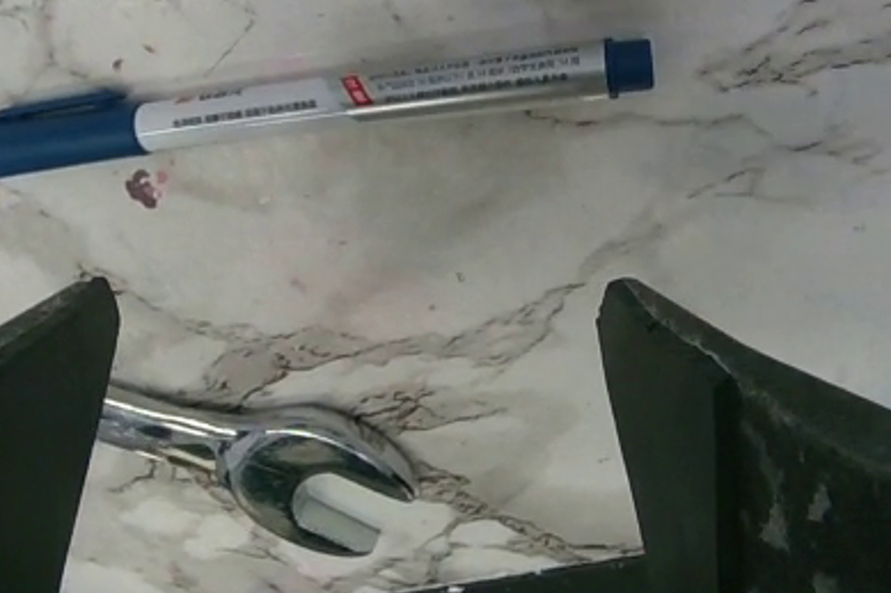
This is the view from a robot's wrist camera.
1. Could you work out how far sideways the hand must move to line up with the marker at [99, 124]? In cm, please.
About 5.3 centimeters to the left.
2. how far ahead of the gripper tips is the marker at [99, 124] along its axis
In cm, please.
4.7 centimeters along the approach axis.
